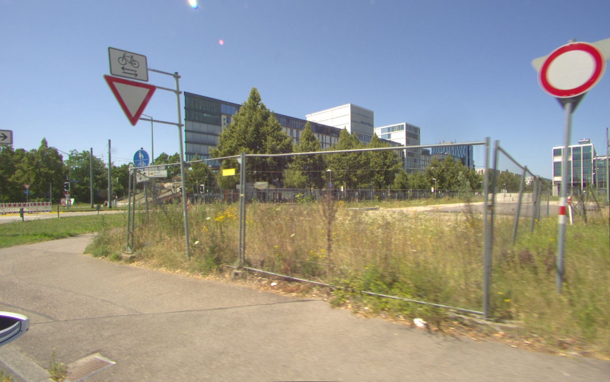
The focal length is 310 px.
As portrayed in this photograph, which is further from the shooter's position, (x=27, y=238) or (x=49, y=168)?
(x=49, y=168)

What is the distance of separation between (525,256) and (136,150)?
1016cm

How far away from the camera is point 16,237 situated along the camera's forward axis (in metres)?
11.3

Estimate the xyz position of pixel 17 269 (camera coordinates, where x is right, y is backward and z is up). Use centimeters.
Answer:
(-589, -638, -142)

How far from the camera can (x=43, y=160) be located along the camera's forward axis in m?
56.7

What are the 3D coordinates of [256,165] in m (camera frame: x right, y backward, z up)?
(-5.77, -36.56, 3.53)

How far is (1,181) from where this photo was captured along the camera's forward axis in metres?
55.5

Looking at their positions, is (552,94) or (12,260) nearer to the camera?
(552,94)

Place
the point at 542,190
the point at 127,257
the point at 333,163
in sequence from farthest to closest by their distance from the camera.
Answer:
the point at 333,163 → the point at 542,190 → the point at 127,257

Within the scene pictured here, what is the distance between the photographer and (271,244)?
494cm

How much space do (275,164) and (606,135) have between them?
4043cm

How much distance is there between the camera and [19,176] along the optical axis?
55.1 meters

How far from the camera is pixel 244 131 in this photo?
36197 mm

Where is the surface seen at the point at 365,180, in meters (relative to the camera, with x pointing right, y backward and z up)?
(10.22, -53.18, 2.72)

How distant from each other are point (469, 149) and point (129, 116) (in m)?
5.39

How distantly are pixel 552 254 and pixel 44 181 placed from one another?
7299cm

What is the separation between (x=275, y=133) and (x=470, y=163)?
34840 millimetres

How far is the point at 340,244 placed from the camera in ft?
17.5

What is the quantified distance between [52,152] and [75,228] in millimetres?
56638

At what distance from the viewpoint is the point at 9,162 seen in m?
58.0

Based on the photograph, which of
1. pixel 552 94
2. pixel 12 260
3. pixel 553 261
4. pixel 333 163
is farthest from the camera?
pixel 333 163

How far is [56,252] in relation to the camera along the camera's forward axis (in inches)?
331

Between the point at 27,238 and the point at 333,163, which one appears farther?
the point at 333,163
